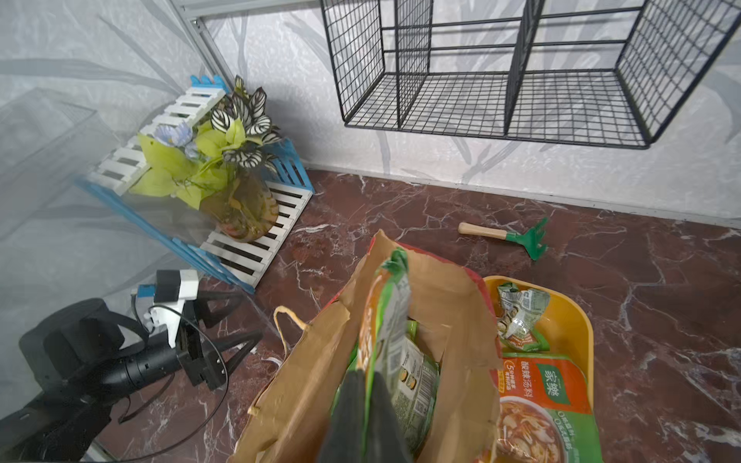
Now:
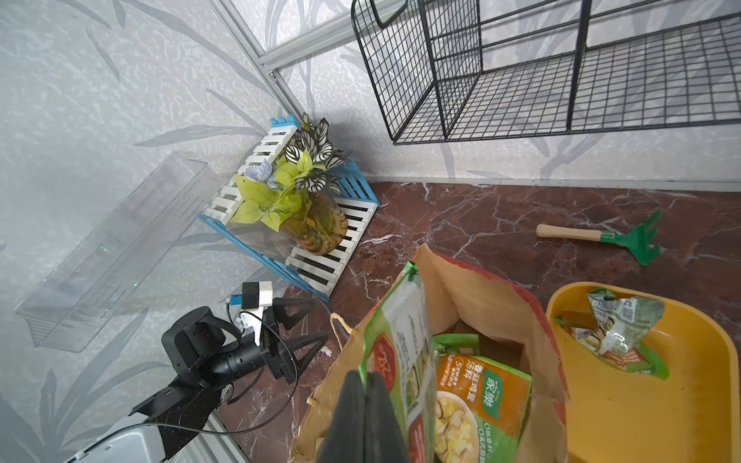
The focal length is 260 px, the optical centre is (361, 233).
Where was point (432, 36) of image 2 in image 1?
[387, 25]
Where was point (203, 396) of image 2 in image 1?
[85, 416]
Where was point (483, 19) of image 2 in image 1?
[434, 22]
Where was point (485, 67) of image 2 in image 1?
[431, 70]
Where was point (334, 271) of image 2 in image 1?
[261, 260]
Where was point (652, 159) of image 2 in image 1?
[542, 176]
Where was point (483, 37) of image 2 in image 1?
[432, 40]
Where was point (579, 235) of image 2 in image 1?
[490, 233]
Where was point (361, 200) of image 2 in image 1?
[294, 186]
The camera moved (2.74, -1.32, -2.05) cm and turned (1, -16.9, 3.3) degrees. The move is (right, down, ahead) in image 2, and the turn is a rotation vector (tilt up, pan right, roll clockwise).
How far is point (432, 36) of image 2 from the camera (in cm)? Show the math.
Match in image 1: (387, 25)
Lens distortion: small, but non-square pixels can throw off triangulation
Depth by eye ≈ 42.2 cm
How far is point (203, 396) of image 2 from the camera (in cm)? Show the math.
Match in image 1: (85, 416)
Lens distortion: small, but non-square pixels can throw off triangulation
Depth by eye ≈ 37.1 cm
